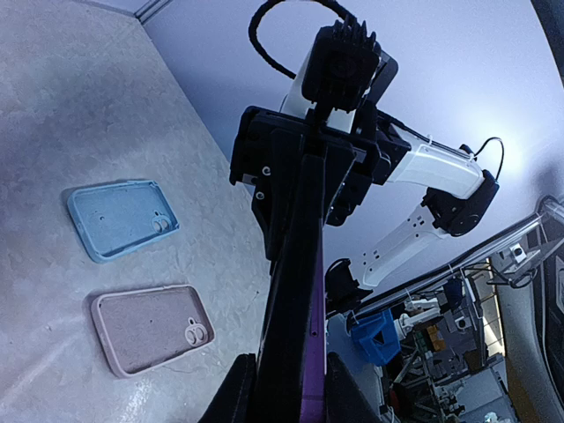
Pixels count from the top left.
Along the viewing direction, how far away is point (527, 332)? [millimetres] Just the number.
3821
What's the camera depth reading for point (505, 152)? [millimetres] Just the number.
672
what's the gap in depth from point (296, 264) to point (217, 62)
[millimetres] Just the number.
571
